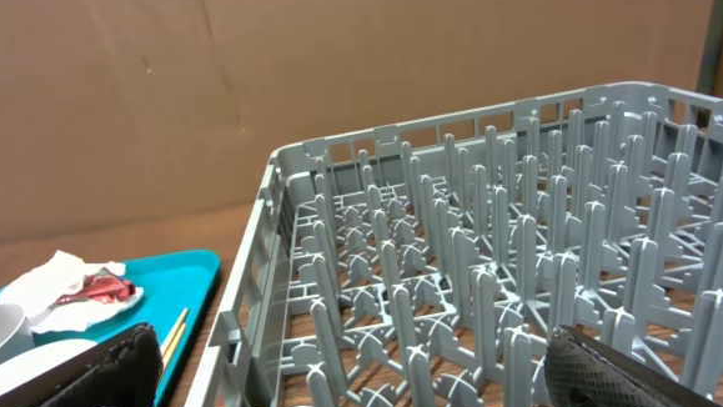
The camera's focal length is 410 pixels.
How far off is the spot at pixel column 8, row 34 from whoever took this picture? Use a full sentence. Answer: Relative to the camera, the spot at pixel column 8, row 34 sits at a depth of 51.6 cm.
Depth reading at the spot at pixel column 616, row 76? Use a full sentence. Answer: The distance between the lens and the spot at pixel column 616, row 76 is 57.6 cm.
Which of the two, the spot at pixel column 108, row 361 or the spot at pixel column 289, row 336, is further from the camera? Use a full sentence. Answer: Ranking the spot at pixel column 108, row 361 and the spot at pixel column 289, row 336 by depth, the farther comes out as the spot at pixel column 289, row 336.
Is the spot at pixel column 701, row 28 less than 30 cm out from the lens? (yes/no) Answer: No.
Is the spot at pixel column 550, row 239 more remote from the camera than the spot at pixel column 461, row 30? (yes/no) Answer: No.
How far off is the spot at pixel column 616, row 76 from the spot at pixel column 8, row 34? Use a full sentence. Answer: distance from the spot at pixel column 8, row 34 to the spot at pixel column 616, row 76 is roughly 83.1 cm
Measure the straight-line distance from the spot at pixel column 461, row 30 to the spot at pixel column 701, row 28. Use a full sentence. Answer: A straight line from the spot at pixel column 461, row 30 to the spot at pixel column 701, row 28 would be 32.4 cm long.
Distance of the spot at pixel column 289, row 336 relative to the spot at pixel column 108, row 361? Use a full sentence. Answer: The spot at pixel column 108, row 361 and the spot at pixel column 289, row 336 sit about 29.0 cm from each other.
